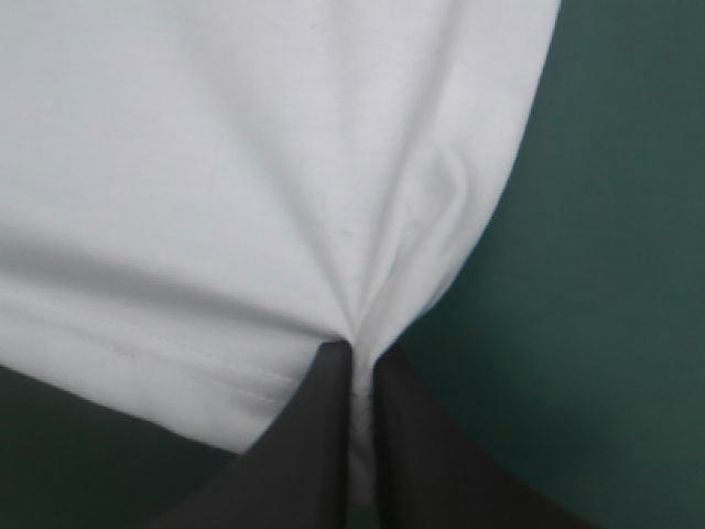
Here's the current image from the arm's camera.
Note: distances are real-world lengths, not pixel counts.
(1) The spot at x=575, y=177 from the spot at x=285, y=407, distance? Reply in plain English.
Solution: The distance from the spot at x=575, y=177 to the spot at x=285, y=407 is 12.8 centimetres.
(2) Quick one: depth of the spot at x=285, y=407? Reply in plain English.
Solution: The spot at x=285, y=407 lies at roughly 9.1 centimetres from the camera.
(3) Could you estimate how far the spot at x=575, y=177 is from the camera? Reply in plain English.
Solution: The range from the camera to the spot at x=575, y=177 is 17.6 centimetres.
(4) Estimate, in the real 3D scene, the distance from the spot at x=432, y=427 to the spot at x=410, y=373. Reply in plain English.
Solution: As the crow flies, the spot at x=432, y=427 to the spot at x=410, y=373 is 1.8 centimetres.
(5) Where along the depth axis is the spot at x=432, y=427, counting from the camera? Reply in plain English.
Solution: The spot at x=432, y=427 lies at roughly 8.4 centimetres from the camera.
